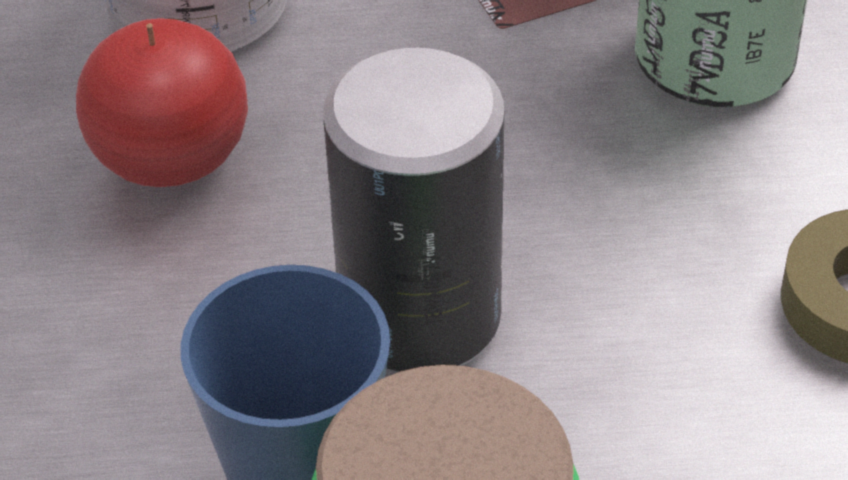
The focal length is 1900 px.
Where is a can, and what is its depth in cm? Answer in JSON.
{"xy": [420, 199], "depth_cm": 68.0}
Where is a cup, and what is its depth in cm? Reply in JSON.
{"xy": [280, 365], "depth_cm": 71.3}
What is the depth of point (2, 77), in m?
0.883
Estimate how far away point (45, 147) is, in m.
0.852
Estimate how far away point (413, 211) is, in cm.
68.5
